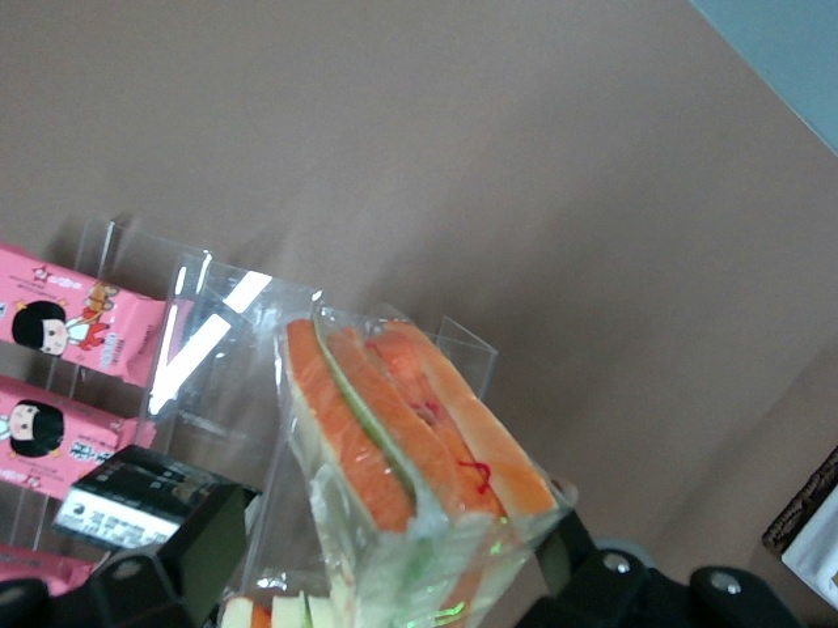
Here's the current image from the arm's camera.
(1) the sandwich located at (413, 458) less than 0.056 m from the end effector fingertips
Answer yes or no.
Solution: yes
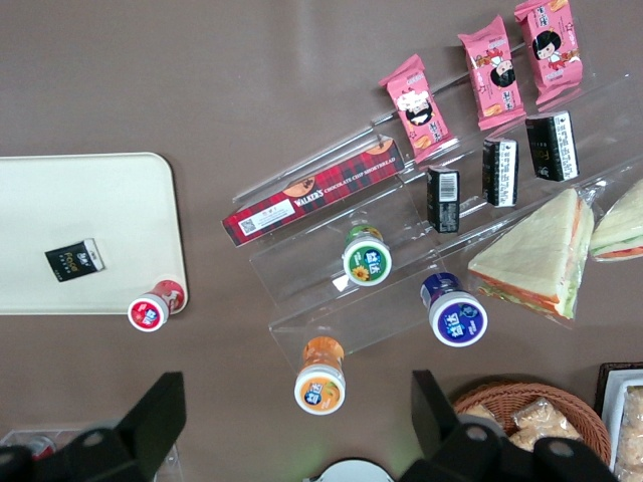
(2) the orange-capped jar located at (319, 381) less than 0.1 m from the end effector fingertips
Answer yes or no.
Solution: no
